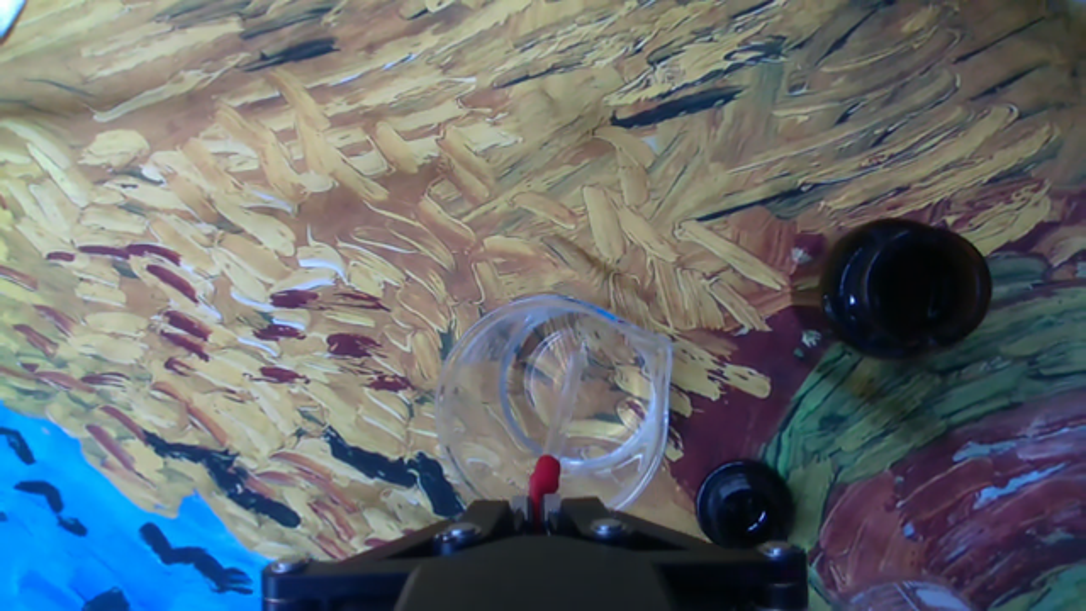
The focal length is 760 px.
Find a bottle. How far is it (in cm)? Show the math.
Location: (905, 287)
Opposite edges: (888, 358), (922, 223)
Size in pixels = √((922 - 888)² + (358 - 223)²) = 139 px
Physical size ≈ 5.1 cm
Depth = focal length · physical size / size in pixels = 760 · 5.1 / 139 = 27.9 cm
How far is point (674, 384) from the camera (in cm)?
37.6
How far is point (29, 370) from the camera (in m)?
0.420
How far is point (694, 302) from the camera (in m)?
0.374
